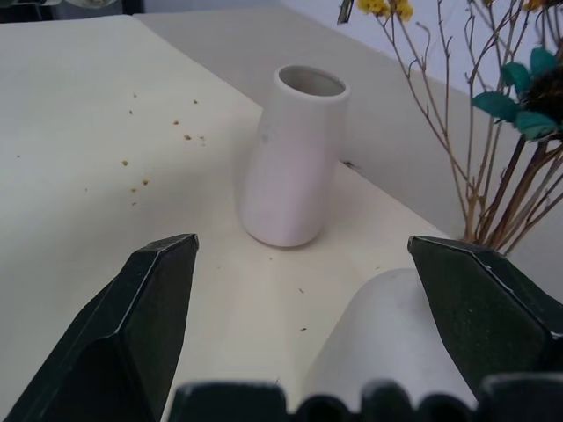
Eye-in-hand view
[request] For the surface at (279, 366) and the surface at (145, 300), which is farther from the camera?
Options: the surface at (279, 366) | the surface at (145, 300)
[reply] the surface at (279, 366)
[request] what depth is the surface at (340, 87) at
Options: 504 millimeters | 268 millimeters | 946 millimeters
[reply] 268 millimeters
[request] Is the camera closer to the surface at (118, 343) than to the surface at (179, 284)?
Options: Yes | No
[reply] Yes
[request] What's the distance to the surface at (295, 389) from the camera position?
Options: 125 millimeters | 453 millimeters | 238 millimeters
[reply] 238 millimeters
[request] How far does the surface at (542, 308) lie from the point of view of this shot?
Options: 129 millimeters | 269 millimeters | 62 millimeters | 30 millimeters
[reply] 62 millimeters
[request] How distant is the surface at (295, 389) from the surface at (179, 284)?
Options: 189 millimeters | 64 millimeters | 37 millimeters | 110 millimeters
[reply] 189 millimeters
